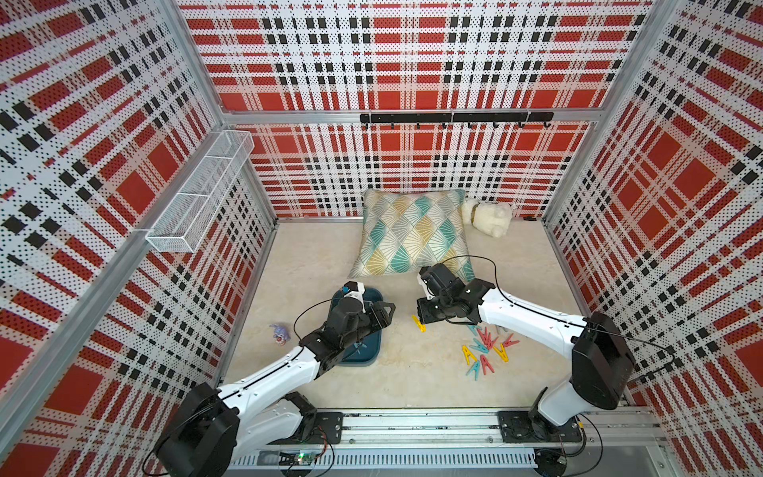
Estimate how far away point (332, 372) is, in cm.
83.9
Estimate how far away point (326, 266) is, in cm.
109.0
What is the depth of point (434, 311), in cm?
72.4
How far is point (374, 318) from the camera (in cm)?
73.0
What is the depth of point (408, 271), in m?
0.956
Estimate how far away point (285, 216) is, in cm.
128.5
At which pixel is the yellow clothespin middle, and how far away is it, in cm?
(468, 355), 85.8 cm
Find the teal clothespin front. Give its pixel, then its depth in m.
(475, 367), 0.832 m
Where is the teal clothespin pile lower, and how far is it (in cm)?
(478, 346), 88.1 cm
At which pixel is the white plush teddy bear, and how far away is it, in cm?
(487, 220), 113.0 cm
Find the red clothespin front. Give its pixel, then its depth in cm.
(485, 364), 84.2 cm
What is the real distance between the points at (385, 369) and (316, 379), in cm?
30.0
